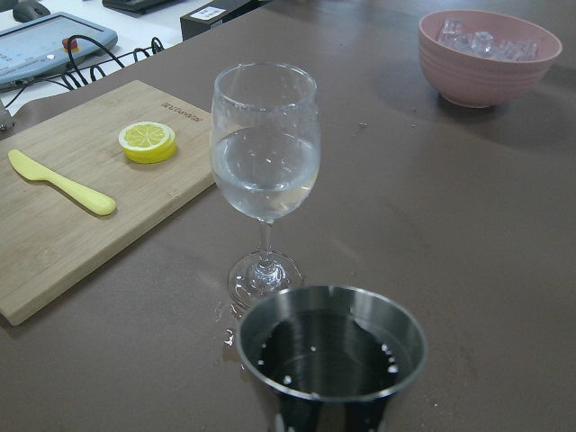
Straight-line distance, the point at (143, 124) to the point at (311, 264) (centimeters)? 26.9 cm
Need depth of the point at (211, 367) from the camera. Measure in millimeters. 330 mm
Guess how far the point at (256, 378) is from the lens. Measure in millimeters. 197 mm
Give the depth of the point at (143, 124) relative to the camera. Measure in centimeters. 50.2 cm
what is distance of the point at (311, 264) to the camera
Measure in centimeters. 40.9 cm
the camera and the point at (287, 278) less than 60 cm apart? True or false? true
